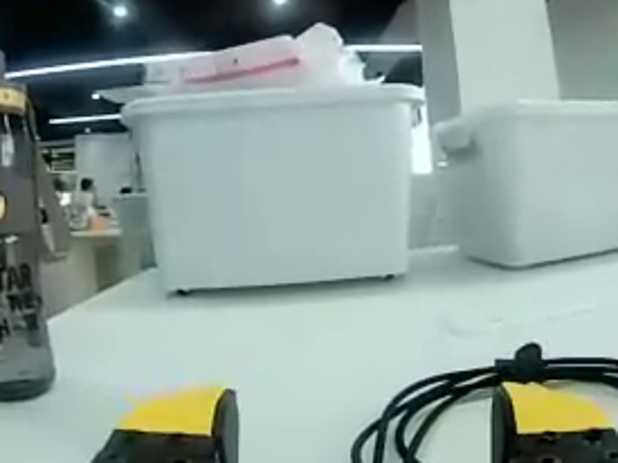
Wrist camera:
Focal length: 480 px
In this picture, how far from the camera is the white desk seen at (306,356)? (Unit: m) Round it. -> The depth of the white desk seen at (306,356) is 0.39m.
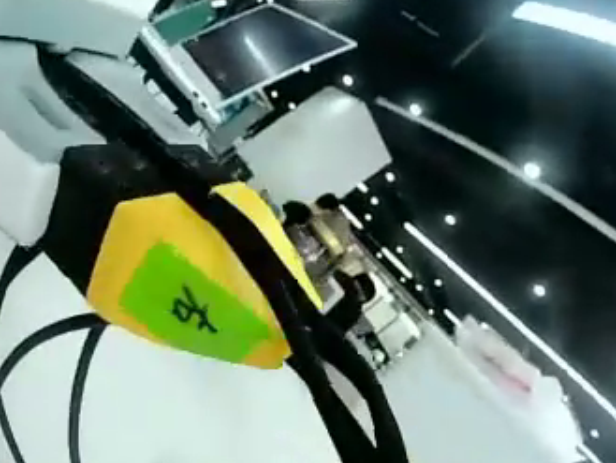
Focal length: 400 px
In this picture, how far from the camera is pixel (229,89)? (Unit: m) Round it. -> The depth of pixel (229,89) is 0.58m.
